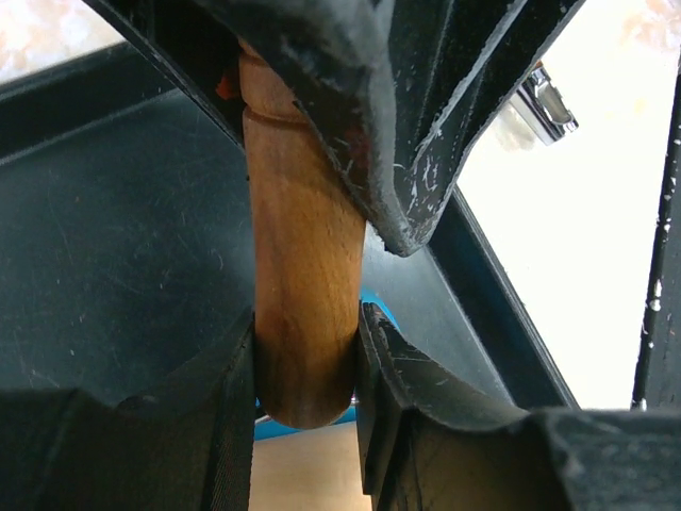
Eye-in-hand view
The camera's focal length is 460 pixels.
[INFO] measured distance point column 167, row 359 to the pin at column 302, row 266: 11 centimeters
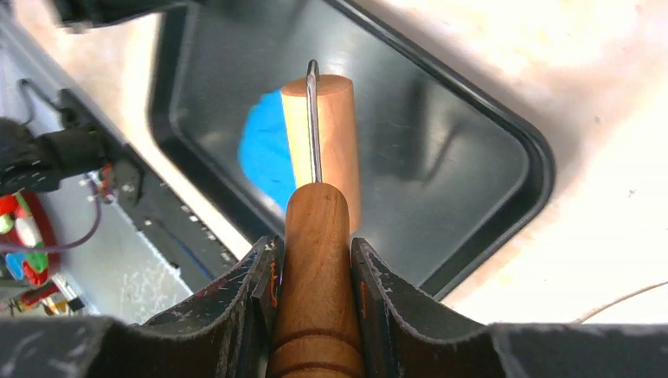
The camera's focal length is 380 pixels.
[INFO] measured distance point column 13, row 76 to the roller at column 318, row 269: 78 centimeters
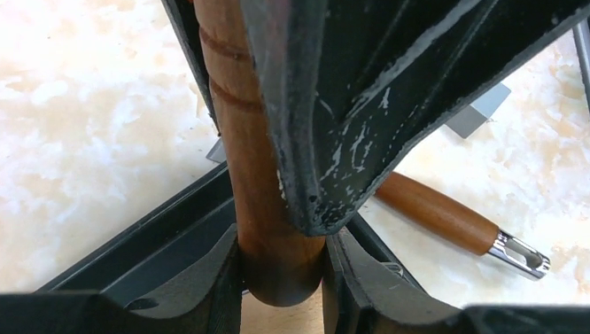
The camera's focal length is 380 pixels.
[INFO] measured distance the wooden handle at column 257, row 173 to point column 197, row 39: 3 centimeters
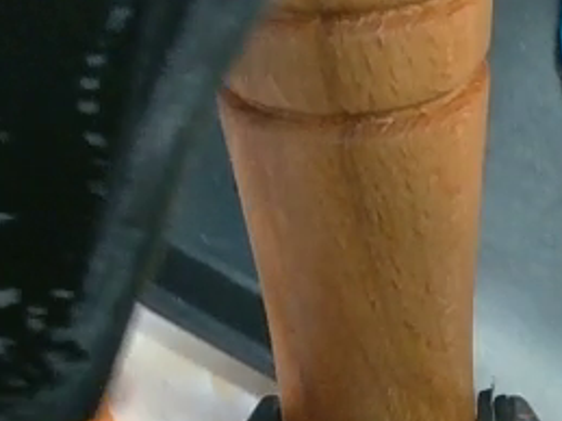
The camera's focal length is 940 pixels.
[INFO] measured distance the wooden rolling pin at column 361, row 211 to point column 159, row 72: 5 centimeters
